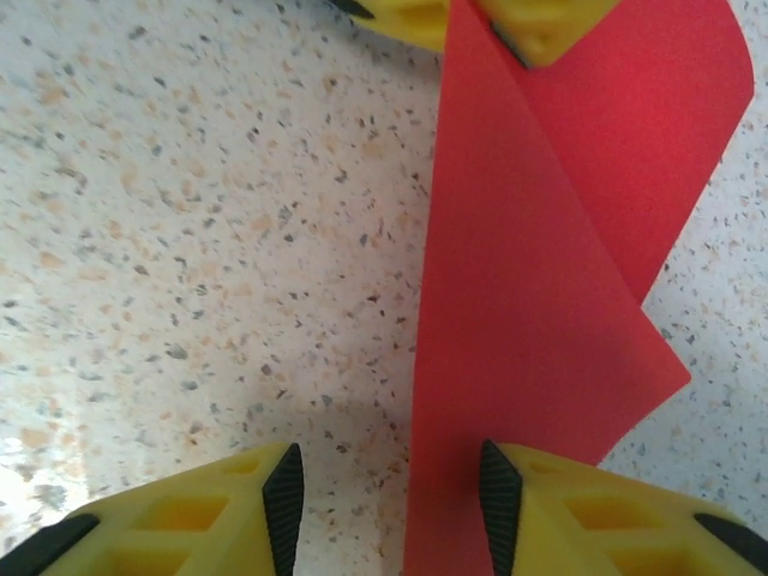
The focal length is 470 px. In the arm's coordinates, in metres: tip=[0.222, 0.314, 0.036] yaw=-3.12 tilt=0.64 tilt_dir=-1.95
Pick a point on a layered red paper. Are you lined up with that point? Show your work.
Layered red paper: at (540, 353)
Spot straight below the gripper: (363, 443)
Gap right in the image ≈ 0.044 m
Gap up in the image ≈ 0.022 m
Image right, in the arm's axes = (cos(yaw), sin(yaw)) = (cos(-3.12), sin(-3.12)) = (-1.000, -0.022)
Image up, in the arm's axes = (-sin(yaw), cos(yaw)) = (0.022, -1.000)
Move = gap right × image right + gap up × image up = 0.044 × (-1.000, -0.022) + 0.022 × (0.022, -1.000) = (-0.044, -0.023) m
Goal = tip + move = (0.222, 0.314) + (-0.044, -0.023) = (0.178, 0.291) m
Length of the move = √((-0.044)² + (-0.023)²) = 0.050 m
Lined up (within 0.02 m)? 0.050 ≥ 0.02, so no
